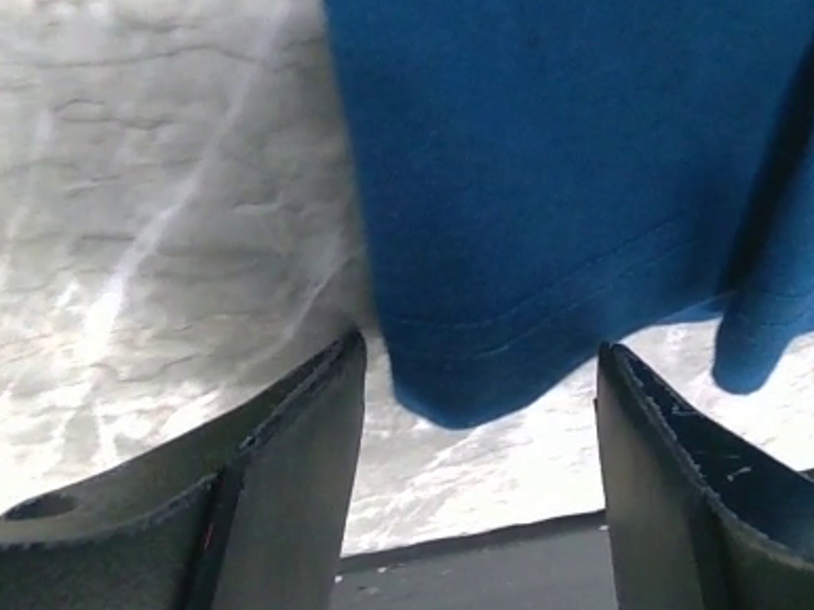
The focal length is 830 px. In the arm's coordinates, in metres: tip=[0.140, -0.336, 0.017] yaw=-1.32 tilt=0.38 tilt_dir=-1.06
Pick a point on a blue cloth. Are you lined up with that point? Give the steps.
Blue cloth: pixel (753, 36)
Where the gripper would land: (476, 356)
Gap right in the picture ≈ 0.044 m
Gap up in the picture ≈ 0.056 m
Picture right, in the arm's axes = (cos(yaw), sin(yaw)) = (cos(-1.32), sin(-1.32)) = (0.248, -0.969)
Picture up, in the arm's axes = (-sin(yaw), cos(yaw)) = (0.969, 0.248)
Move = gap right · picture right + gap up · picture up = 0.044 · (0.248, -0.969) + 0.056 · (0.969, 0.248) = (0.065, -0.029) m
Goal = tip + move = (0.140, -0.336) + (0.065, -0.029) = (0.205, -0.365) m
Length of the move = √(0.065² + (-0.029)²) = 0.071 m
Lined up (within 0.02 m)? 0.071 ≥ 0.02, so no
